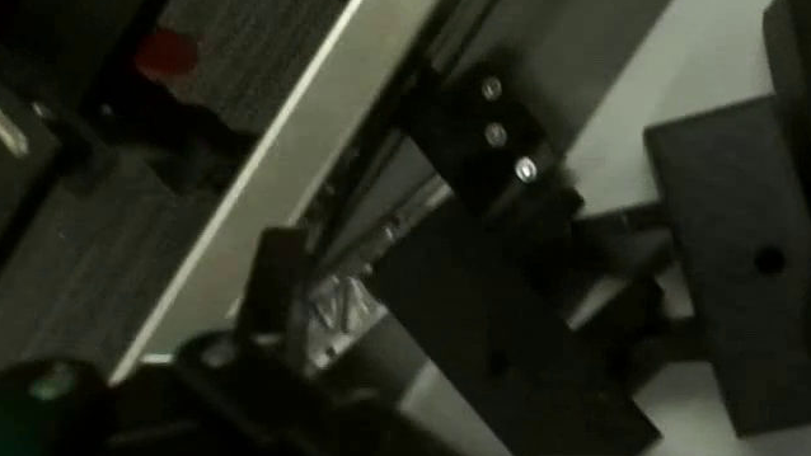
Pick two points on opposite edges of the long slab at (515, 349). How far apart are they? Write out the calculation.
Real size ≈ 3.1 cm
Endpoints: (462, 395), (559, 312)
Size in pixels = √((559 − 462)² + (395 − 312)²) = 128 px
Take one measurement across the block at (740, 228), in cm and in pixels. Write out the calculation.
Real size ≈ 7.6 cm
Endpoints: (707, 110), (796, 428)
Size in pixels = √((796 − 707)² + (428 − 110)²) = 330 px
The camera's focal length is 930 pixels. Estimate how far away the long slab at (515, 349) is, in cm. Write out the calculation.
Distance from the camera = focal length × real size ÷ size in pixels = 930 × 3.1 ÷ 128 = 22.5 cm
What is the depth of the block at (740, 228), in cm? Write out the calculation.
Distance from the camera = focal length × real size ÷ size in pixels = 930 × 7.6 ÷ 330 = 21.4 cm
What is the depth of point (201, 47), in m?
1.164
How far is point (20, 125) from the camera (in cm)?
25.7
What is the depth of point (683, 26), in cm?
26.0
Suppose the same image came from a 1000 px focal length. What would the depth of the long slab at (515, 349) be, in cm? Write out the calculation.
Distance from the camera = focal length × real size ÷ size in pixels = 1000 × 3.1 ÷ 128 = 24.2 cm
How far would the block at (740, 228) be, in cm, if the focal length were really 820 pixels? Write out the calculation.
Distance from the camera = focal length × real size ÷ size in pixels = 820 × 7.6 ÷ 330 = 18.9 cm
